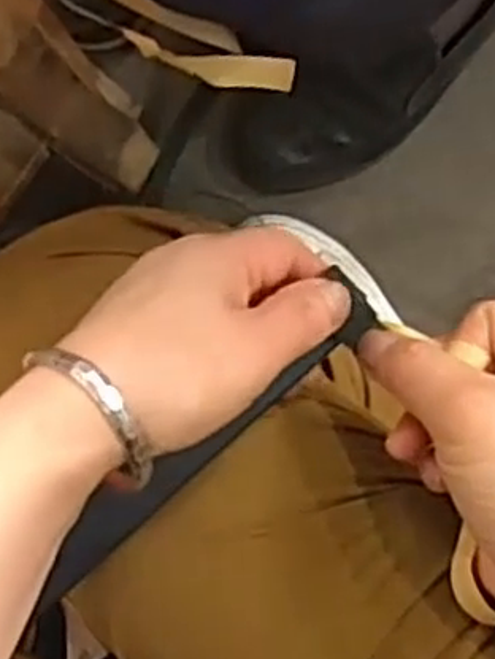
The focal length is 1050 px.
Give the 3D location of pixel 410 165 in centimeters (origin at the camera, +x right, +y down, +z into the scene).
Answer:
(12.4, -12.5, 81.1)

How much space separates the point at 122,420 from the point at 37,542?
43 mm

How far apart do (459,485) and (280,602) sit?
0.275 ft

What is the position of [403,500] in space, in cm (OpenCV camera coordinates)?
(5.8, 6.4, 39.1)

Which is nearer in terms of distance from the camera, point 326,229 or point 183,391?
point 183,391

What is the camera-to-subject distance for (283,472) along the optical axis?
0.387 meters

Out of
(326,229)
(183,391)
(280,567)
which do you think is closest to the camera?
(183,391)

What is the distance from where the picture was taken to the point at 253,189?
811 mm

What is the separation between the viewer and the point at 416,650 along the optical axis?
0.371 meters

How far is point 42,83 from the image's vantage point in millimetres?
621

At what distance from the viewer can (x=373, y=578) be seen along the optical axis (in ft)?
1.252

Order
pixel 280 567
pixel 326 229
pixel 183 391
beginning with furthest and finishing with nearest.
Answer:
pixel 326 229 → pixel 280 567 → pixel 183 391

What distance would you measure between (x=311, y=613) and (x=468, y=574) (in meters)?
0.059

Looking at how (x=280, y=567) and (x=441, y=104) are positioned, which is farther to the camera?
(x=441, y=104)

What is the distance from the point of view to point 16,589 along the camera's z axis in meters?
0.298

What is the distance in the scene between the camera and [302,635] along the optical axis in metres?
0.378

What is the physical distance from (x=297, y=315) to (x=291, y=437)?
0.217ft

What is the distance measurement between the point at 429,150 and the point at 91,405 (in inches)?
22.33

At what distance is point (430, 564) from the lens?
0.382m

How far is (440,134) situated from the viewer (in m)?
0.815

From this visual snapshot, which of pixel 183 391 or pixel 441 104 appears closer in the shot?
pixel 183 391

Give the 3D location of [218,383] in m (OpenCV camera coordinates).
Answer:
(-0.009, 0.017, 0.321)

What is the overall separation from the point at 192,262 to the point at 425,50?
45.5 cm
